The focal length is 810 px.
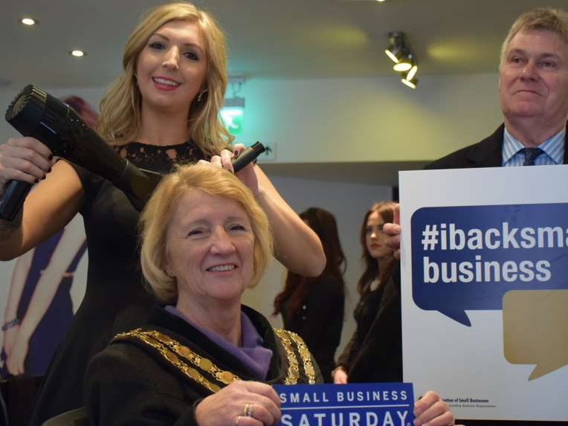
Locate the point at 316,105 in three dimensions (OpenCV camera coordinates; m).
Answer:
(0.29, -0.97, 7.28)

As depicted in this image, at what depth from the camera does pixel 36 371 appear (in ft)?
22.2

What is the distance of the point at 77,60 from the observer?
22.4 ft

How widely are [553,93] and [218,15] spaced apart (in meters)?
4.12

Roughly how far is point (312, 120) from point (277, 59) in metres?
0.80

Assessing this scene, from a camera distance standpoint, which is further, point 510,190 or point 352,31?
point 352,31

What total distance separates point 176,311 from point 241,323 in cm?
17

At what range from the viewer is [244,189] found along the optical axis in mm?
1690

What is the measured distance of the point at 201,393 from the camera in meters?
1.46

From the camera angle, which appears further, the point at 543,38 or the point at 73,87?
the point at 73,87

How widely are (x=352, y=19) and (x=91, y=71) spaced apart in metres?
2.63

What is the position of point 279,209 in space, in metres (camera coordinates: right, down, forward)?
(-0.01, -0.01, 1.91)

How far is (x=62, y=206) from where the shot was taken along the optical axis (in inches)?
71.7

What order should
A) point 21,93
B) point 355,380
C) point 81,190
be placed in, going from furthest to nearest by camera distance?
point 355,380 → point 81,190 → point 21,93

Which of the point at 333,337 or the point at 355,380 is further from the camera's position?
the point at 333,337

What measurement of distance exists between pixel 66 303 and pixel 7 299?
0.76 meters

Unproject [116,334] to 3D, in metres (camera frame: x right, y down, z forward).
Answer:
(-0.34, 0.25, 1.66)

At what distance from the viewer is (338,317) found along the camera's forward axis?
15.9ft

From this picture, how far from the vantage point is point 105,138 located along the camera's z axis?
1972 mm

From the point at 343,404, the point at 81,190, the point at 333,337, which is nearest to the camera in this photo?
the point at 343,404

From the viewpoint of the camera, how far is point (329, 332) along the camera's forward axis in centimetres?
480

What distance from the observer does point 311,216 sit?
16.6ft

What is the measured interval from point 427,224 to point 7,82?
6.68 metres
